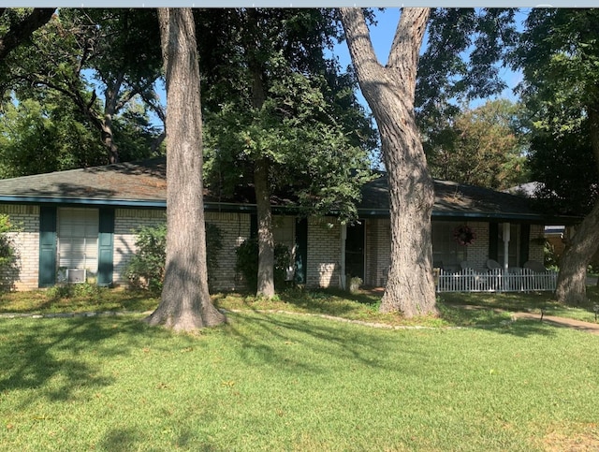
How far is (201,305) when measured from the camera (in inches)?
321

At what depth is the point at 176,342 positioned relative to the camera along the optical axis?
703 cm

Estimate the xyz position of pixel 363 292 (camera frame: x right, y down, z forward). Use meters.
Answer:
(1.95, 2.02, 14.38)

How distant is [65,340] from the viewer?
23.1ft

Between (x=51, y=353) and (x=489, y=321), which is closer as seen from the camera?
(x=51, y=353)

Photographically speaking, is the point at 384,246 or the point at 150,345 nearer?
the point at 150,345

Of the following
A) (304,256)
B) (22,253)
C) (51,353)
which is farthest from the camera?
(304,256)

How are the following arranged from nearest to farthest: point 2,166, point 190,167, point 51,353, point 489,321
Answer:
point 51,353, point 190,167, point 489,321, point 2,166

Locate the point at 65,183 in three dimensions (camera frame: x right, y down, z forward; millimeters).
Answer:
(-6391, -1153, 12922)

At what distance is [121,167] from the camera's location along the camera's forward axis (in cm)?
1580

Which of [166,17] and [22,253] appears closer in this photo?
[166,17]

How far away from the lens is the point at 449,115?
53.5 feet

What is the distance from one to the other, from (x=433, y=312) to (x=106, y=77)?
19169 millimetres

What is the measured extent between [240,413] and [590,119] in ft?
40.8

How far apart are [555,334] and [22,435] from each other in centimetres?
817

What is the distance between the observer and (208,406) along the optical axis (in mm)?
4465

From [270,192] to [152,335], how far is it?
6.48 metres

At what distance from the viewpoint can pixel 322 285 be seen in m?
15.2

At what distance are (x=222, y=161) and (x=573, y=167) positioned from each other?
36.8 ft

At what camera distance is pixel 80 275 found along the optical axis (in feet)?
41.7

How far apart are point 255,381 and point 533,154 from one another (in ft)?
49.0

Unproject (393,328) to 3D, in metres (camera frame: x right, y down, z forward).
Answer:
(1.73, 1.87, 8.66)

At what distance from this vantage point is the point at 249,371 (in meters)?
5.63
